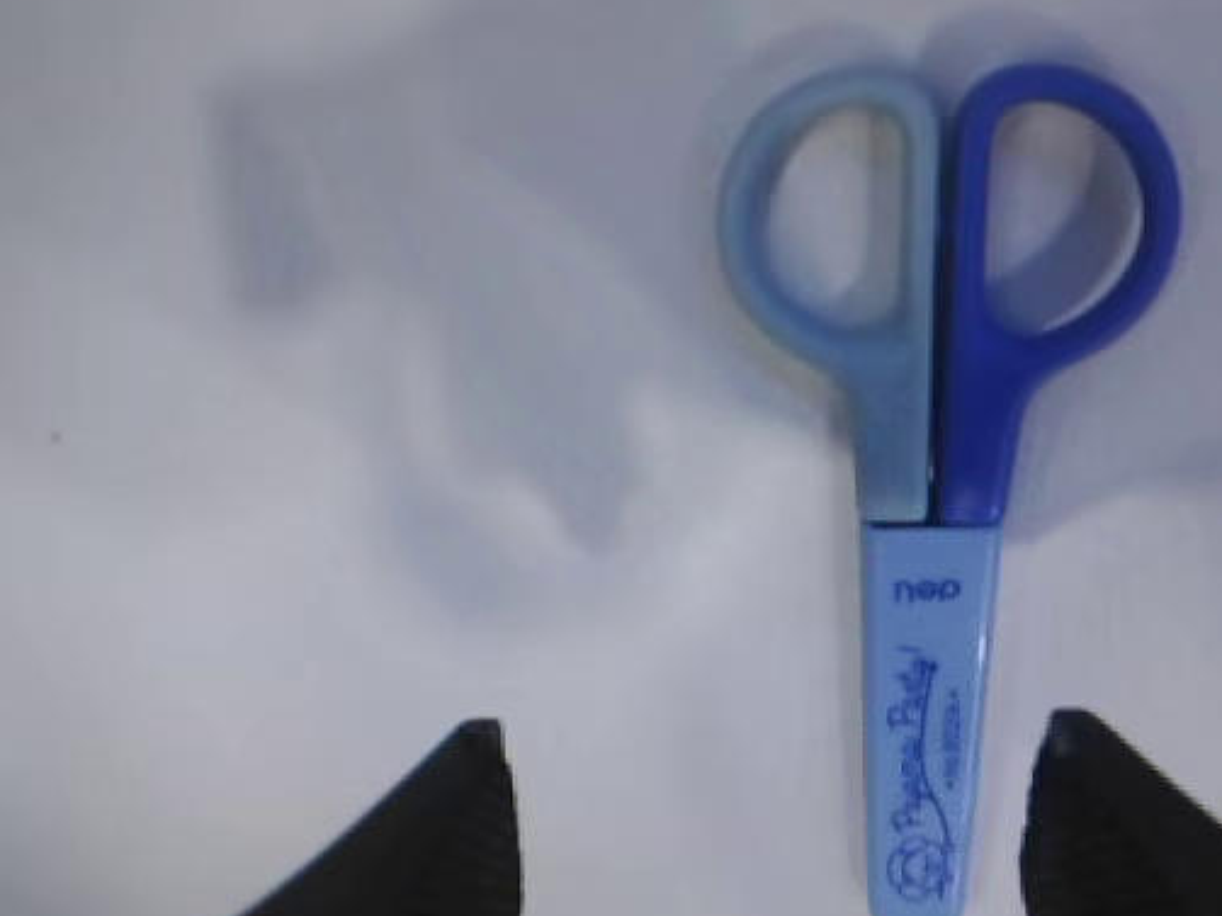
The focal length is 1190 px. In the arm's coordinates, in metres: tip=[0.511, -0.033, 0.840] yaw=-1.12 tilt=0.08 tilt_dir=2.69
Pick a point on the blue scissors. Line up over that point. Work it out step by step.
Blue scissors: at (936, 533)
Where the gripper would land: (777, 537)
Gap right in the picture ≈ 0.021 m
Gap up in the picture ≈ 0.004 m
Picture right, in the arm's axes = (cos(yaw), sin(yaw)) = (cos(-1.12), sin(-1.12)) = (0.436, -0.900)
Picture up, in the arm's axes = (-sin(yaw), cos(yaw)) = (0.900, 0.436)
Move = gap right * picture right + gap up * picture up = 0.021 * (0.436, -0.900) + 0.004 * (0.900, 0.436) = (0.013, -0.017) m
Goal = tip + move = (0.511, -0.033) + (0.013, -0.017) = (0.524, -0.050) m
Length of the move = sqrt(0.013^2 + (-0.017)^2) = 0.021 m
Lined up already (within 0.02 m)? 0.021 >= 0.02, so no
